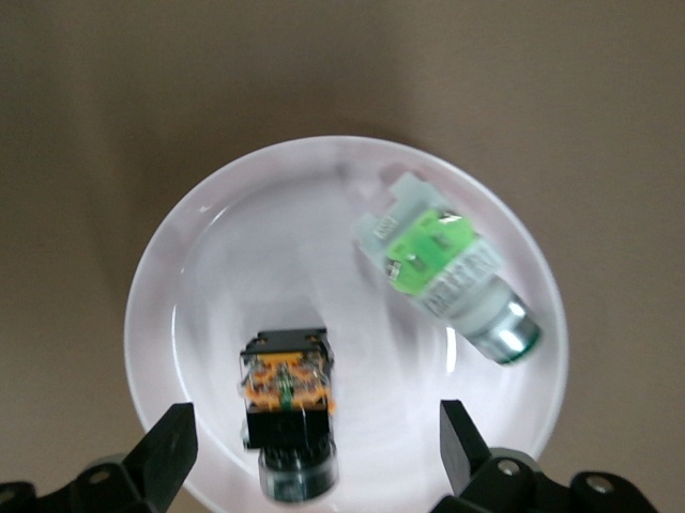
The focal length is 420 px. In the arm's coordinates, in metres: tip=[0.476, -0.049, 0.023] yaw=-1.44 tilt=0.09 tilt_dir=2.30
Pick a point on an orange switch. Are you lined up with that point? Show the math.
Orange switch: pixel (286, 399)
Spot straight below the gripper: (317, 407)
Error right in the picture ≈ -0.012 m
Error up in the picture ≈ 0.005 m
Picture right, in the arm's axes = (cos(yaw), sin(yaw)) = (cos(-1.44), sin(-1.44)) = (0.130, -0.991)
Picture up, in the arm's axes = (-sin(yaw), cos(yaw)) = (0.991, 0.130)
Move = error right · picture right + error up · picture up = -0.012 · (0.130, -0.991) + 0.005 · (0.991, 0.130) = (0.003, 0.013) m
Target = tip + move = (0.476, -0.049) + (0.003, 0.013) = (0.479, -0.036) m
Length of the move = √(0.003² + 0.013²) = 0.013 m
Lined up (within 0.02 m)? 0.013 < 0.02, so yes
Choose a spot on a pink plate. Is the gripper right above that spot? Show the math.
Pink plate: pixel (215, 246)
Spot straight below the gripper: (317, 407)
Error right in the picture ≈ -0.046 m
Error up in the picture ≈ 0.063 m
Picture right, in the arm's axes = (cos(yaw), sin(yaw)) = (cos(-1.44), sin(-1.44)) = (0.130, -0.991)
Picture up, in the arm's axes = (-sin(yaw), cos(yaw)) = (0.991, 0.130)
Move = error right · picture right + error up · picture up = -0.046 · (0.130, -0.991) + 0.063 · (0.991, 0.130) = (0.056, 0.054) m
Target = tip + move = (0.476, -0.049) + (0.056, 0.054) = (0.532, 0.005) m
Length of the move = √(0.056² + 0.054²) = 0.078 m
Lined up (within 0.02 m)? 0.078 ≥ 0.02, so no
